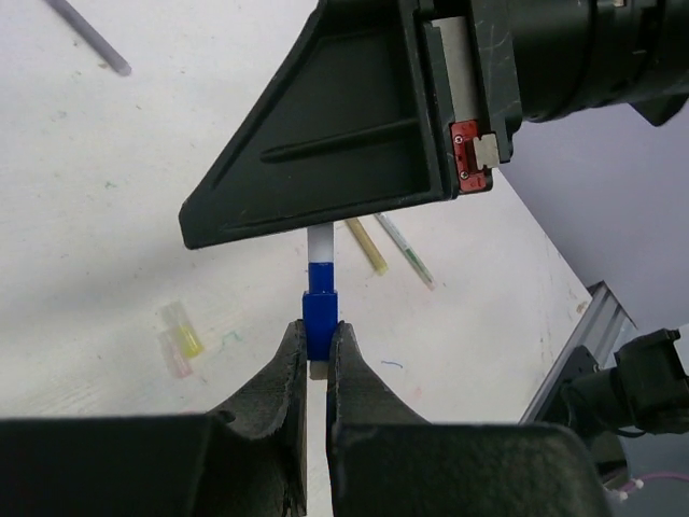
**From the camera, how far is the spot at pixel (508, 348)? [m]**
That's 0.493 meters.

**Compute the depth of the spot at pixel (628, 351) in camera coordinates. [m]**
I'd say 0.426 meters.

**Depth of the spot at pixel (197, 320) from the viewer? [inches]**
Close to 12.0 inches.

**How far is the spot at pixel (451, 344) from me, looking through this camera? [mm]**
Looks like 442 millimeters.

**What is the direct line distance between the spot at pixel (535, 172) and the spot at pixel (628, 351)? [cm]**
Somewhere around 38.4 centimeters.

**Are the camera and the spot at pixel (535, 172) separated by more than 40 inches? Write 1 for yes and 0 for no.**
0

